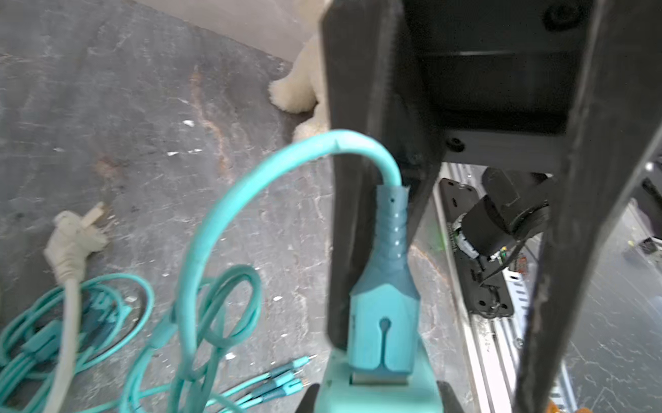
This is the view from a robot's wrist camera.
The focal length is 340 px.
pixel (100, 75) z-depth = 0.404 meters
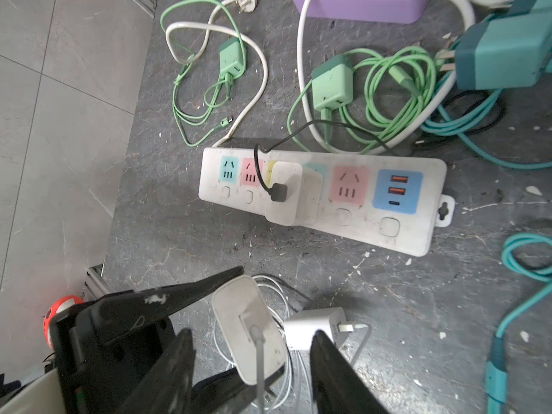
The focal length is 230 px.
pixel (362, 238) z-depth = 0.234 meters
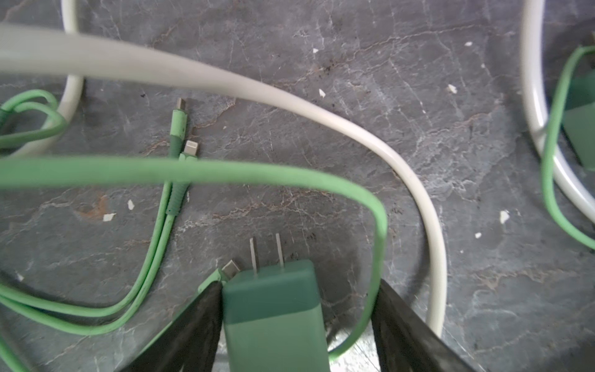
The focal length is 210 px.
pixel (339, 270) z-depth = 0.110 meters
